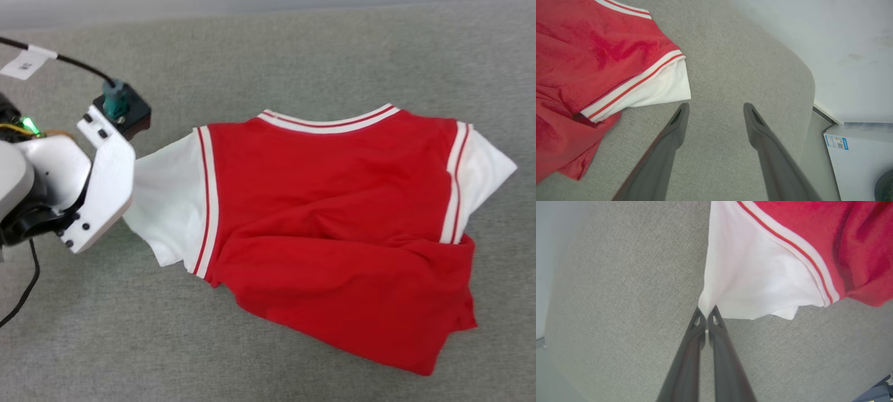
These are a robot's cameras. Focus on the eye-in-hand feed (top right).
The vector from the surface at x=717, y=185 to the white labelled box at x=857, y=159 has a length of 819 mm.
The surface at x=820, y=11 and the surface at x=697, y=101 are 420 mm apart.
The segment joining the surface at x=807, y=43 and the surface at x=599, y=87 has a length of 571 mm.
